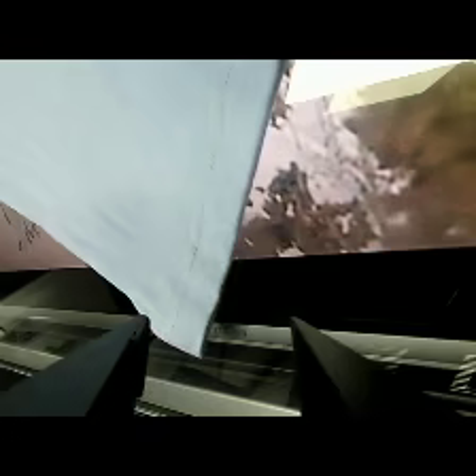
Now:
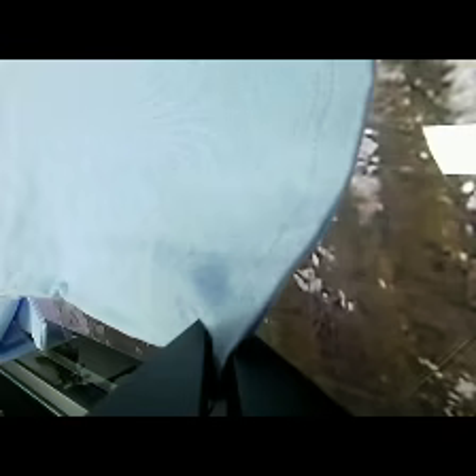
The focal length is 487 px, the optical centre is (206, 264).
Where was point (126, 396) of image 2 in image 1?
on the gripper
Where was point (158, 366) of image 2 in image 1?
on the gripper
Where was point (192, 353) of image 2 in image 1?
on the gripper
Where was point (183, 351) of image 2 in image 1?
on the gripper
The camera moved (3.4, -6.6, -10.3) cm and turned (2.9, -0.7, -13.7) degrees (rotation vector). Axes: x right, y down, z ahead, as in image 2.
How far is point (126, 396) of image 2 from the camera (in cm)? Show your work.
Match in image 1: it moves with the camera, so can't triangulate
Estimated depth ≈ 10.5 cm
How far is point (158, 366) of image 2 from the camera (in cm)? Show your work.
Match in image 1: it moves with the camera, so can't triangulate
Estimated depth ≈ 12.1 cm
